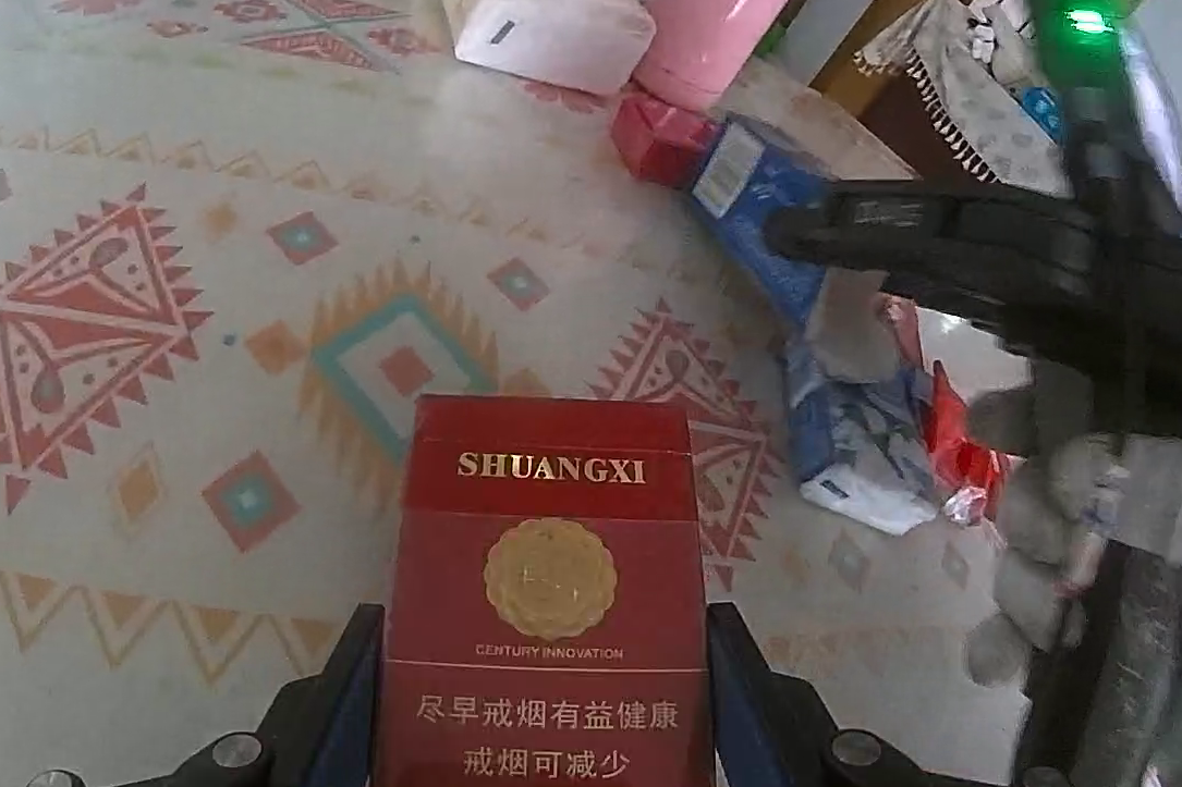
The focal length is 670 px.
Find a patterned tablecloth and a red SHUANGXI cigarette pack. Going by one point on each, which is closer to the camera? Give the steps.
Patterned tablecloth: at (7, 330), depth: about 13.1 cm
Red SHUANGXI cigarette pack: at (546, 625), depth: about 10.9 cm
Comparison: 10.9 < 13.1
Closer to the camera: red SHUANGXI cigarette pack
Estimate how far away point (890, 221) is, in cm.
14.4
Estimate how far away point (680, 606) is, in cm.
11.3
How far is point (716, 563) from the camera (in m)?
0.19
